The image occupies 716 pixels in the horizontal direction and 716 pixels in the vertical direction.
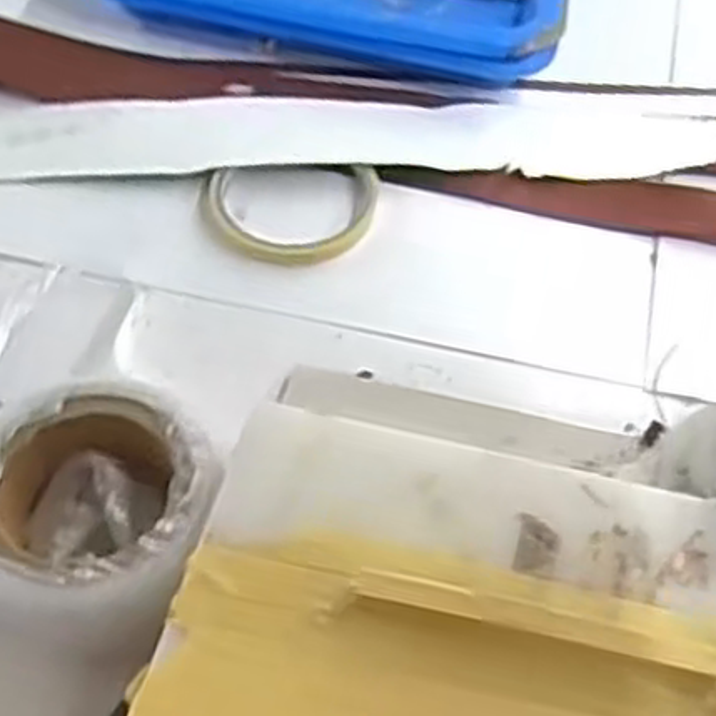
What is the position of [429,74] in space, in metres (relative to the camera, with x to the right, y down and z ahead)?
(0.042, -0.165, 0.648)

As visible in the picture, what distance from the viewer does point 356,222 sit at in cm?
59.4

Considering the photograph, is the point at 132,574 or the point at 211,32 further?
the point at 211,32

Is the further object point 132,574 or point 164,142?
point 164,142

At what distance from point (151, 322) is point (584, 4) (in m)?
0.340

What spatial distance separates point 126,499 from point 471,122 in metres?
0.289

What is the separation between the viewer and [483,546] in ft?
1.392

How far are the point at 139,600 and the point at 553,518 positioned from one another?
0.519ft

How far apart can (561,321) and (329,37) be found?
0.748ft

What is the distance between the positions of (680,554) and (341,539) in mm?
129

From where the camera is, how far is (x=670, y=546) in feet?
1.397

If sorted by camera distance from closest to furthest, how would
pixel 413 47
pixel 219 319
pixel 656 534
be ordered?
1. pixel 656 534
2. pixel 219 319
3. pixel 413 47

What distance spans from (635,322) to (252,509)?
0.232m

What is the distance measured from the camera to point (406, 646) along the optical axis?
400 millimetres

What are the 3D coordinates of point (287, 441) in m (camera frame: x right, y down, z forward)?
(-0.027, 0.033, 0.448)

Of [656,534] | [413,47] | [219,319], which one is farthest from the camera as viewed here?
[413,47]

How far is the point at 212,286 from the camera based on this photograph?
571 mm

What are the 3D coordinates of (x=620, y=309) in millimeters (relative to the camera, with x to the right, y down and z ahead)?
(133, -25, 564)

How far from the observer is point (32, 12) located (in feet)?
2.192

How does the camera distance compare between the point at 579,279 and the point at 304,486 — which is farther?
the point at 579,279

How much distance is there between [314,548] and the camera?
424 mm

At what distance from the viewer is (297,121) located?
0.624 meters

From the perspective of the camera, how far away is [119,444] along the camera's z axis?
48.9cm
